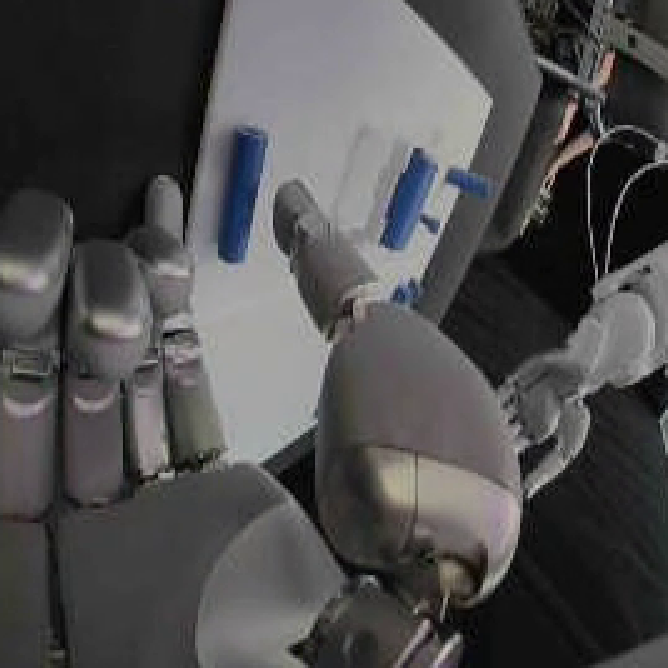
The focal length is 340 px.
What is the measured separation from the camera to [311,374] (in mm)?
331

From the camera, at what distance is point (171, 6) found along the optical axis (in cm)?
8.1

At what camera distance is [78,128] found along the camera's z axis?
0.079 metres

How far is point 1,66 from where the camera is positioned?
4.9 cm

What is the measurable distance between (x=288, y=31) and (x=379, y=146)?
105 mm

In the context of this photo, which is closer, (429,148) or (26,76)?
(26,76)

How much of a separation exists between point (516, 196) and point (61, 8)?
1589mm

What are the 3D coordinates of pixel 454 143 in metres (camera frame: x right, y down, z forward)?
(0.128, -0.144, 0.314)

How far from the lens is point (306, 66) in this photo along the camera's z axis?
133 millimetres

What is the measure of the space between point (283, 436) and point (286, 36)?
1.087 feet

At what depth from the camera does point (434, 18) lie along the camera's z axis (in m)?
0.196

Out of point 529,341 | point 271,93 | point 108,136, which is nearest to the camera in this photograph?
point 108,136

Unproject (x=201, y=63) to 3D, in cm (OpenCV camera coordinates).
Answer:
(-4.6, -8.1, 10.2)

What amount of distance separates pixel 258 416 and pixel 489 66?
37.2 centimetres

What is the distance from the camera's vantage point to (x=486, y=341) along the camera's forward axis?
6.450 ft

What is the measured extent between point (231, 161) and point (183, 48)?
4.4 centimetres

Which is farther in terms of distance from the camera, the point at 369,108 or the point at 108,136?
the point at 369,108

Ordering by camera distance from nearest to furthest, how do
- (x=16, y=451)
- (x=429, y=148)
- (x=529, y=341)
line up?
(x=16, y=451) < (x=429, y=148) < (x=529, y=341)

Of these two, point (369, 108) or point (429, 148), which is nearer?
point (369, 108)

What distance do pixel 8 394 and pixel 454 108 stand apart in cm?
33.9

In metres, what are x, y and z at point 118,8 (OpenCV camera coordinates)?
(-0.062, -0.082, 0.068)

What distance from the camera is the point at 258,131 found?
122 millimetres

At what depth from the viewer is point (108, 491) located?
74mm
